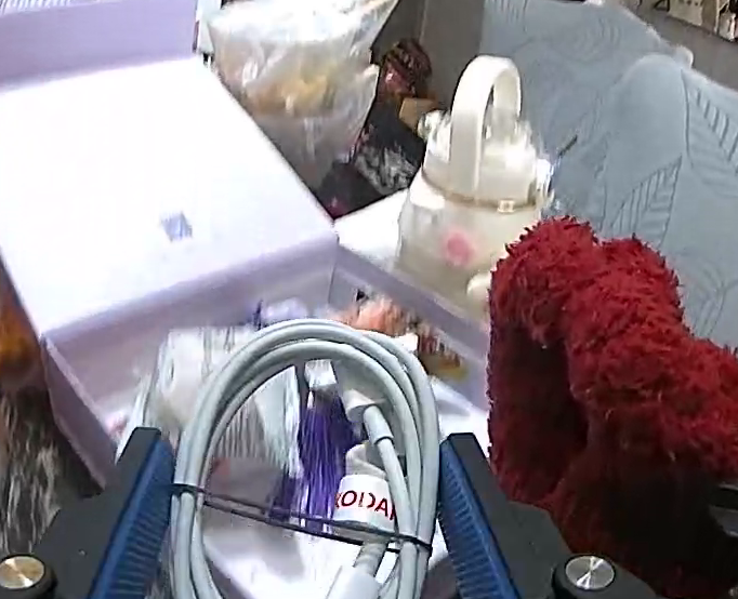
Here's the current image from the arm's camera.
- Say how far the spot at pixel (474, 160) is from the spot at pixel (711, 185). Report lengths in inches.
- 13.7 inches
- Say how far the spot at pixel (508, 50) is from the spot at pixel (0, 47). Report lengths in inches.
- 33.4 inches
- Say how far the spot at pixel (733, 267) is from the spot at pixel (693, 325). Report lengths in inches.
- 2.7 inches
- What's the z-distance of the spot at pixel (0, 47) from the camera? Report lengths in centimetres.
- 40.0 centimetres
